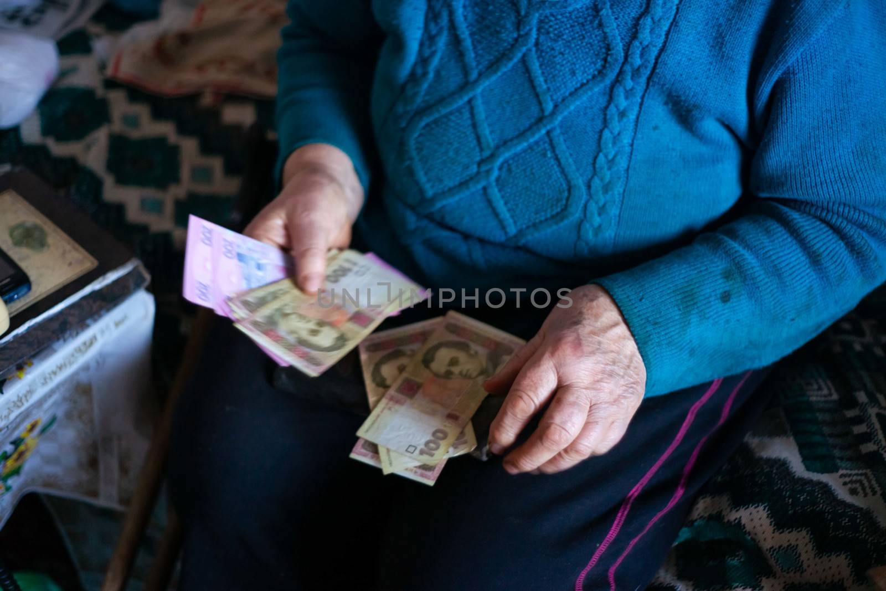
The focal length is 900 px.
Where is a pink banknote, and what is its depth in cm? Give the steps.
Position in the image: (228, 267)
Opposite edges: (185, 249), (288, 276)
Apparent span = √((288 − 185)² + (276 − 249)²) = 106 px
Real span ≈ 9.0 cm
Distance from the camera = focal length × real span ÷ apparent span = 900 × 9.0 ÷ 106 = 76.4 cm
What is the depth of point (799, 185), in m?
0.682
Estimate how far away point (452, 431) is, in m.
0.702
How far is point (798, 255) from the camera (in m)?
0.688
